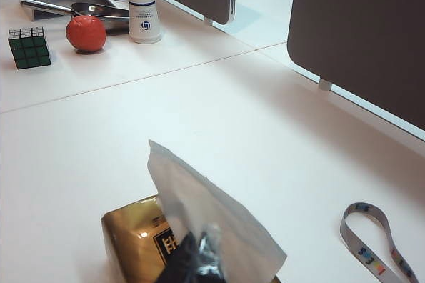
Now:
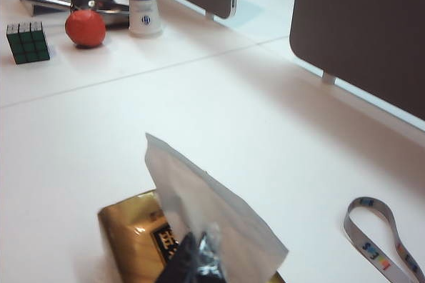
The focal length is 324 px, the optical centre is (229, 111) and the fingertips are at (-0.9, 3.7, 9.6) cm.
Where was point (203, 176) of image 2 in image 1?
[204, 182]
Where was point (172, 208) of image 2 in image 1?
[174, 213]
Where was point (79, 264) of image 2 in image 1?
[83, 268]
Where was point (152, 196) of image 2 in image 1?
[154, 201]
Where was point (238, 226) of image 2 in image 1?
[238, 231]
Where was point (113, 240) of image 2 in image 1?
[118, 245]
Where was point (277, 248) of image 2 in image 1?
[277, 253]
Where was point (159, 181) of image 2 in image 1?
[161, 187]
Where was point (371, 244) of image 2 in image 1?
[367, 250]
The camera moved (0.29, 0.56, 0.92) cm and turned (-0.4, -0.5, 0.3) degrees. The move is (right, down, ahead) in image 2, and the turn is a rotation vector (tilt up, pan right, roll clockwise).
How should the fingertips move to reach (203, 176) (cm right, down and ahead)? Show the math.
Same point in image 1: (204, 182)
Lens distortion: small
With the camera's turn undone = (204, 182) rotated by (0.4, 0.5, -0.3) degrees = (207, 180)
Disparity in x = 207 - 203 = 4 px, too small to triangulate
Depth ~ 23.5 cm
Right of the camera = (x - centre x) * depth / focal length = (203 - 229) * 23.5 / 324 = -1.9 cm
Down from the camera = (y - centre y) * depth / focal length = (176 - 111) * 23.5 / 324 = 4.7 cm
From the fingertips = (right, down, depth) - fingertips = (-1.9, 4.7, 23.5) - (-0.9, 3.7, 9.6) = (-1.0, 1.0, 13.9) cm
Would closing now pinch that exact spot? no
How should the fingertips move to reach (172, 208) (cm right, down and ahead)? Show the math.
Same point in image 1: (174, 213)
Lens distortion: small
With the camera's turn undone = (174, 213) rotated by (0.4, 0.5, -0.3) degrees = (178, 211)
Disparity in x = 178 - 172 = 6 px, too small to triangulate
Depth ~ 24.0 cm
Right of the camera = (x - centre x) * depth / focal length = (172 - 229) * 24.0 / 324 = -4.2 cm
Down from the camera = (y - centre y) * depth / focal length = (208 - 111) * 24.0 / 324 = 7.2 cm
From the fingertips = (right, down, depth) - fingertips = (-4.2, 7.2, 24.0) - (-0.9, 3.7, 9.6) = (-3.3, 3.5, 14.4) cm
Would closing now pinch that exact spot? no
